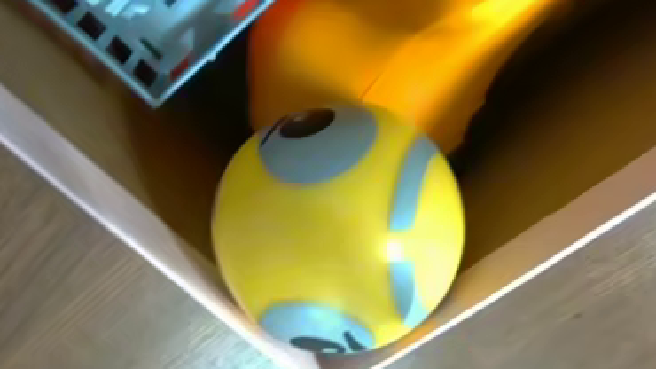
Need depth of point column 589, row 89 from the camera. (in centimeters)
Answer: It's roughly 16.5 cm from the lens.
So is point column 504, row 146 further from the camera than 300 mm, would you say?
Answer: No.
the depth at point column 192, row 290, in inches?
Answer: The depth is 5.3 in.
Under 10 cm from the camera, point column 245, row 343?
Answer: No.
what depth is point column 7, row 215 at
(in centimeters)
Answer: Somewhere near 24.7 cm.
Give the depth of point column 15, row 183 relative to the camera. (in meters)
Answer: Somewhere near 0.240 m.
